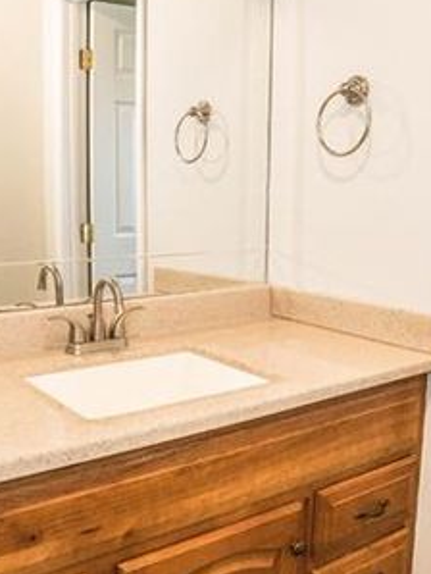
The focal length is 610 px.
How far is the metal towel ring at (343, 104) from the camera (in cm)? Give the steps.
Edge pixels: (347, 78), (347, 159)
Actual size ≈ 21.0 cm
Size in pixels = 159 − 78 = 81 px
Distance = focal length × actual size ÷ size in pixels = 610 × 21.0 ÷ 81 = 158.1 cm
